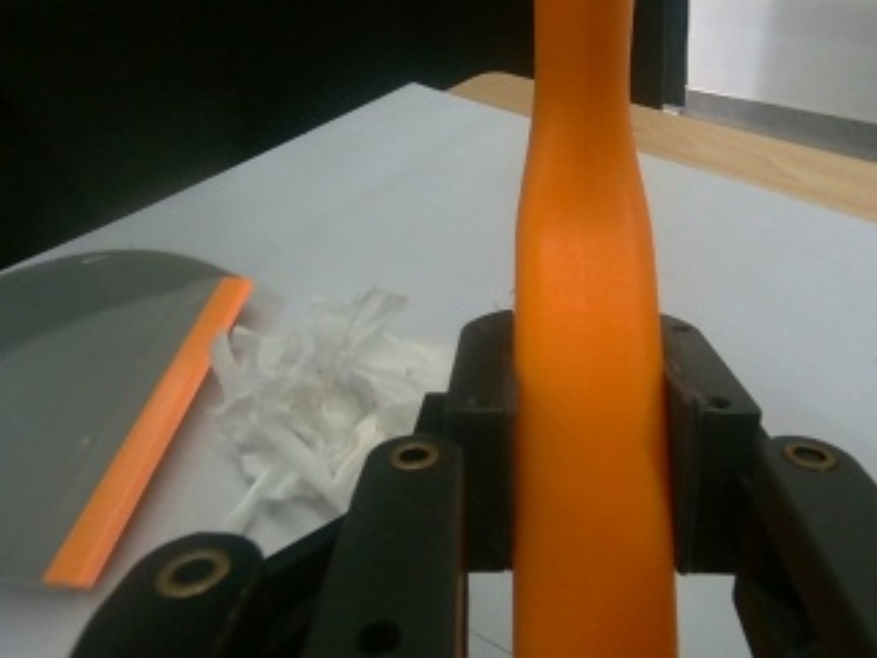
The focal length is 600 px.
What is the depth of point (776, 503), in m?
0.065
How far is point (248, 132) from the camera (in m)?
1.058
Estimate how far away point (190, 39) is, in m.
0.952
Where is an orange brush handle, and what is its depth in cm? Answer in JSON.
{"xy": [593, 522], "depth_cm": 7.8}
